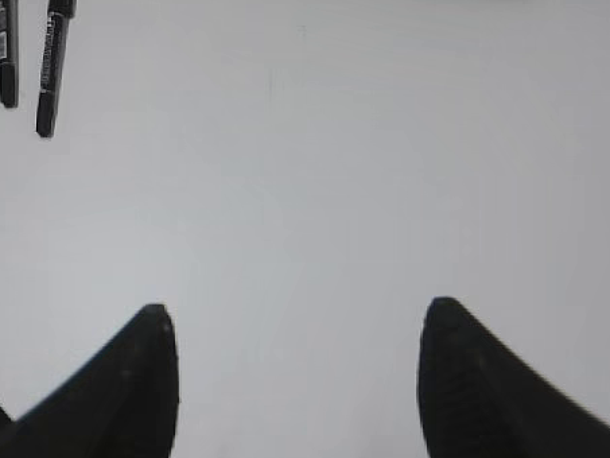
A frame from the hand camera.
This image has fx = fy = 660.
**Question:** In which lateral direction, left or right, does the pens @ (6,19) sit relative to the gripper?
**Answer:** left

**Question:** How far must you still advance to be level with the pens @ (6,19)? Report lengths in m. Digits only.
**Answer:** 0.338

